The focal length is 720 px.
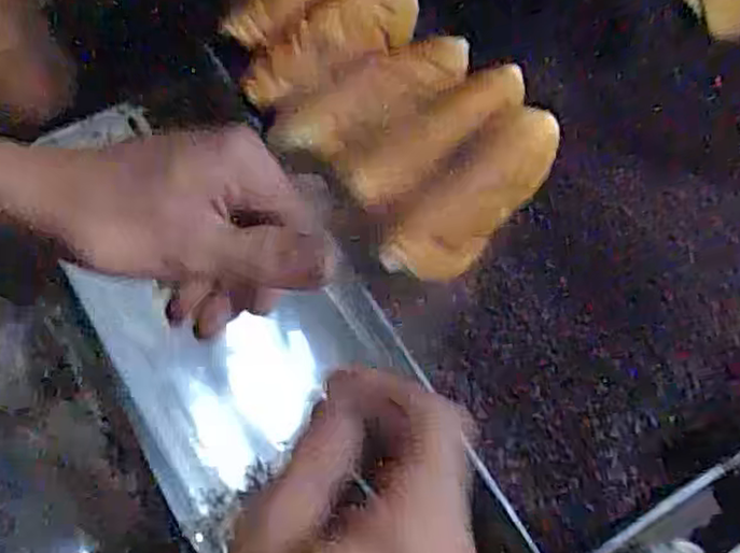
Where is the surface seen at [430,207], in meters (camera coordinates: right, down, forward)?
(0.038, -0.046, 0.477)

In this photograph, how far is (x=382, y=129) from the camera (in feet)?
1.575

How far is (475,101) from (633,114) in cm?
12.1

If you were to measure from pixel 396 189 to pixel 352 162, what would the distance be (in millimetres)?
34

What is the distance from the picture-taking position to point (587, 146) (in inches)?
21.02

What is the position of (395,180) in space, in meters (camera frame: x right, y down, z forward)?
(0.016, -0.064, 0.478)

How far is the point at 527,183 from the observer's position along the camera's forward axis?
0.494 metres

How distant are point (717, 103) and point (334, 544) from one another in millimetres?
475

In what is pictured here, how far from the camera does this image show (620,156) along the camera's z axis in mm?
540

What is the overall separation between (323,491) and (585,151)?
1.275 ft

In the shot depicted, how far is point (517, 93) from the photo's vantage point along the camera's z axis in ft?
1.629

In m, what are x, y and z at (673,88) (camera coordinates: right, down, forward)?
(0.212, -0.134, 0.529)

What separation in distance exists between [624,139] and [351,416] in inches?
14.94

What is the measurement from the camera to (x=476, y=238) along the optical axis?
504mm

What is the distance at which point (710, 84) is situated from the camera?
0.541 metres

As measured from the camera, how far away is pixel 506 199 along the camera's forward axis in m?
0.498

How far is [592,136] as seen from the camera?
0.535 meters
